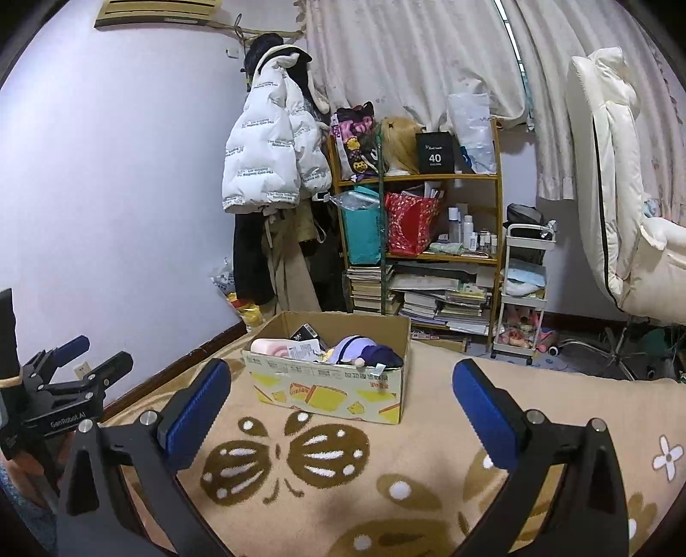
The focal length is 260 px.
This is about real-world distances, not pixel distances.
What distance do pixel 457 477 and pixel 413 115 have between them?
4.228ft

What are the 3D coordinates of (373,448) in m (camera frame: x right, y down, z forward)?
(0.043, 0.231, 0.319)

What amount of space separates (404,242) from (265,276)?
2.135 feet

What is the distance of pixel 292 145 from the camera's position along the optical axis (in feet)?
2.978

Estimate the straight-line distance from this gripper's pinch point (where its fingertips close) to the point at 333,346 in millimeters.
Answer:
376

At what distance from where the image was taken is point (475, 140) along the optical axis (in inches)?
30.81

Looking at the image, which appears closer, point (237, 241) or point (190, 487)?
point (190, 487)

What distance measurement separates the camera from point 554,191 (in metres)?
0.760

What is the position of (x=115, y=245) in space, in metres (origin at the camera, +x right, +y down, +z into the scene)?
(-1.011, -0.173, 0.852)

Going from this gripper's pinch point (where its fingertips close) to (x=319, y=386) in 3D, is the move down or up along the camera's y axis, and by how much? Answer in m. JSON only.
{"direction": "down", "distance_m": 0.109}

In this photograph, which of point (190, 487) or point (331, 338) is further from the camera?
point (331, 338)

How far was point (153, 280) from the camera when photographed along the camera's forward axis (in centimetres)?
102.7

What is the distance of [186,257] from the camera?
3.792 ft

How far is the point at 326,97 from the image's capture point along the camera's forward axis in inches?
43.96

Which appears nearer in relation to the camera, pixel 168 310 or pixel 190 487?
pixel 190 487

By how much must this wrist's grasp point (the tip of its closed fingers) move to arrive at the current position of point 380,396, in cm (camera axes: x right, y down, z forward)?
(5.1, 11.6, 20.5)

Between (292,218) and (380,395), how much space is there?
1.009m

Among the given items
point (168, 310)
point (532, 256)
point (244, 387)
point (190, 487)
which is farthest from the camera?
point (168, 310)

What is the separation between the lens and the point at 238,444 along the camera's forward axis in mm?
334

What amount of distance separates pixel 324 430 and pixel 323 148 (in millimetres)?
1049

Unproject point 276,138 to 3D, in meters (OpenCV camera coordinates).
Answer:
(-0.246, -0.546, 0.866)

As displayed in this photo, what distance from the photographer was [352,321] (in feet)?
1.533

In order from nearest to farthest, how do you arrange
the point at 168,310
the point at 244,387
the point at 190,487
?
1. the point at 190,487
2. the point at 244,387
3. the point at 168,310

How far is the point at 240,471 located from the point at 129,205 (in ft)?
3.887

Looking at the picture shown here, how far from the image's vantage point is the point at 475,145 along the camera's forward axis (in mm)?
791

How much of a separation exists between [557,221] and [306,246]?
48.59 inches

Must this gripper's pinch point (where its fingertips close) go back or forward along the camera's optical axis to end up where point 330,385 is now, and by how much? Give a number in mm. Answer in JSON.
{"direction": "forward", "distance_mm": 221}
